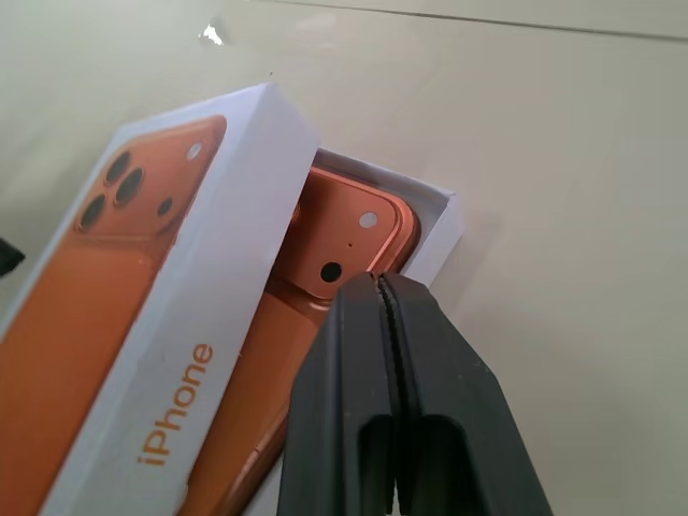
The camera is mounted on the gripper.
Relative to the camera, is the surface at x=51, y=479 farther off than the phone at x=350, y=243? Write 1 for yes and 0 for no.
0

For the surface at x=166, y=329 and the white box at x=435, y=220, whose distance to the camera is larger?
the white box at x=435, y=220

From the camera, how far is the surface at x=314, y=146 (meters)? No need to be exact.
0.14 meters

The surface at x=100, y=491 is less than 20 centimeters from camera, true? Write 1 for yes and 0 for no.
1

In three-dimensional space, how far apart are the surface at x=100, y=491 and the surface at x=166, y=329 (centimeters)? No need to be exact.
4 centimeters

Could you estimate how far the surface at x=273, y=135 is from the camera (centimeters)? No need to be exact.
13 centimeters

